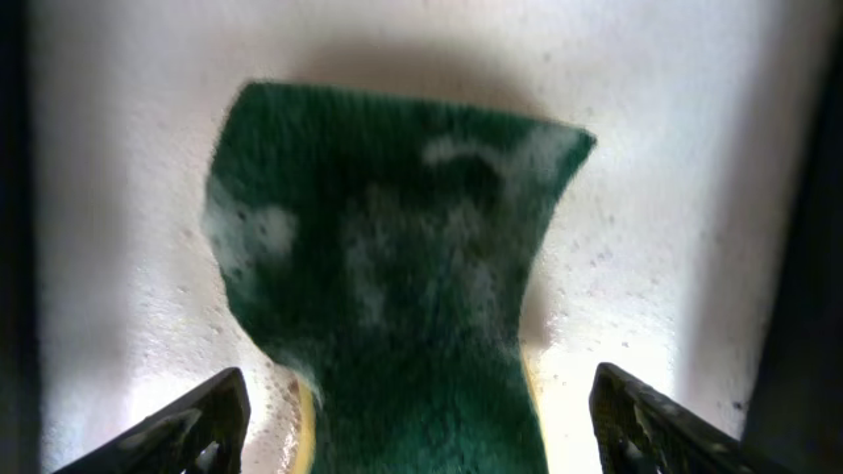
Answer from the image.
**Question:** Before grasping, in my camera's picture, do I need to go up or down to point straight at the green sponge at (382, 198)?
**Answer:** up

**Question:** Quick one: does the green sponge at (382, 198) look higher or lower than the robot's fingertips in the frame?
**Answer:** higher

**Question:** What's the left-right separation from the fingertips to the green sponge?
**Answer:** 0.007m left

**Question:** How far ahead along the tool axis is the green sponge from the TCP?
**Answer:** 0.015m

